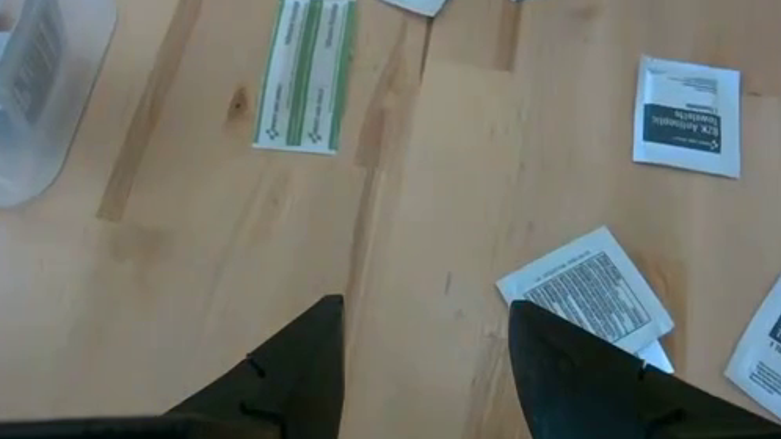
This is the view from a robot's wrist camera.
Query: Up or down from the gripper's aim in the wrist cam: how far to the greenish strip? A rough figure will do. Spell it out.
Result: up by five centimetres
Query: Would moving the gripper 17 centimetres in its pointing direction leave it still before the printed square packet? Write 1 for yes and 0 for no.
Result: 0
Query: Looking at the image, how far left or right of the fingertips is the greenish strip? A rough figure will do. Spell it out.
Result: left by five centimetres
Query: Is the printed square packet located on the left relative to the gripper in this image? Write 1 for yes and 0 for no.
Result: 0
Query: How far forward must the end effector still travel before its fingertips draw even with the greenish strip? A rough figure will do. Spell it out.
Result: seventeen centimetres
